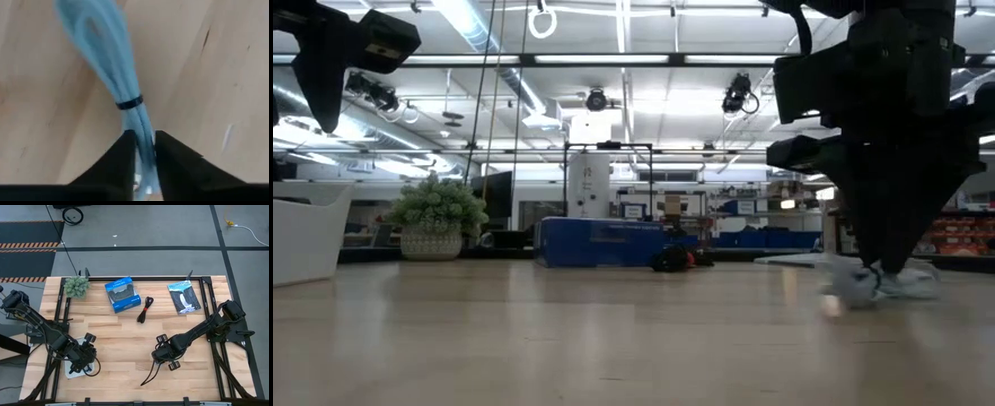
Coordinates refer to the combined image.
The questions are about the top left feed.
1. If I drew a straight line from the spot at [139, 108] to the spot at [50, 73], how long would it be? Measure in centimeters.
Around 4.9 cm.
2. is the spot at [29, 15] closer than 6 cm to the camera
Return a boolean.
False
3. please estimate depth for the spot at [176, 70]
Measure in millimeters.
Around 121 mm.
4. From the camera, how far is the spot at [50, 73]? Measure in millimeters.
Around 110 mm.
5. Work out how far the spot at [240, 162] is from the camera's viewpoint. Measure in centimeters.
Around 14.0 cm.
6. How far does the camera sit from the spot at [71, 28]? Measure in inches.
Around 3.9 in.
